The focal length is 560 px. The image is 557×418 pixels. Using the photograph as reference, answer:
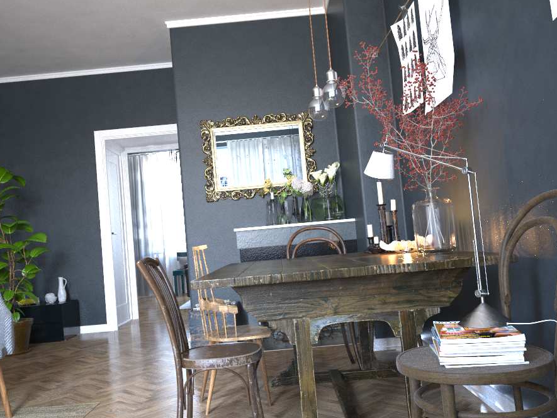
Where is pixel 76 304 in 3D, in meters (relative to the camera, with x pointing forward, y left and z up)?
(6.16, 2.24, -1.06)

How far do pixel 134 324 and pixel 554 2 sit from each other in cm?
594

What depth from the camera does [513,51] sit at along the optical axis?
6.90ft

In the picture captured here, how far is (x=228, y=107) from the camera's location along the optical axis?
5252mm

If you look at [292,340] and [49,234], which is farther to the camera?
[49,234]

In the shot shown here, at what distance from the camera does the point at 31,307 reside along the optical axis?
5.75 metres

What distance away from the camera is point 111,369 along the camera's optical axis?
161 inches

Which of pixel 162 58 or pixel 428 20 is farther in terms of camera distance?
pixel 162 58

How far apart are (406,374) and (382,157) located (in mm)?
812

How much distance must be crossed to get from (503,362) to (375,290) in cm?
61

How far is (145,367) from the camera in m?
4.08

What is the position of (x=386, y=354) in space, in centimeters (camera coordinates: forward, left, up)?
(385, -74, -100)

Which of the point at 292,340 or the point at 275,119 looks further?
the point at 275,119

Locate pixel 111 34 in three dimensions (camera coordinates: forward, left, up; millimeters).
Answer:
(5459, 1642, 1713)

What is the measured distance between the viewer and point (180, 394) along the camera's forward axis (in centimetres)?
220

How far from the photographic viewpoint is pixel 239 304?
5.14 m

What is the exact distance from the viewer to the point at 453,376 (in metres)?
1.47

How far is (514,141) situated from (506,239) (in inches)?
19.1

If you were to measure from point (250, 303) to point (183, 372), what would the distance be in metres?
1.96

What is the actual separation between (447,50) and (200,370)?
1773mm

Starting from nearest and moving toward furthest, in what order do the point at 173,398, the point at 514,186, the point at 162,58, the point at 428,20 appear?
the point at 514,186
the point at 428,20
the point at 173,398
the point at 162,58

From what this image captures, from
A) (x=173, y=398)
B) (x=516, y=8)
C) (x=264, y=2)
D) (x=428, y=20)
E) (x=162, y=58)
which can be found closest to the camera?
(x=516, y=8)

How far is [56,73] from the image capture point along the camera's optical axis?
641 cm
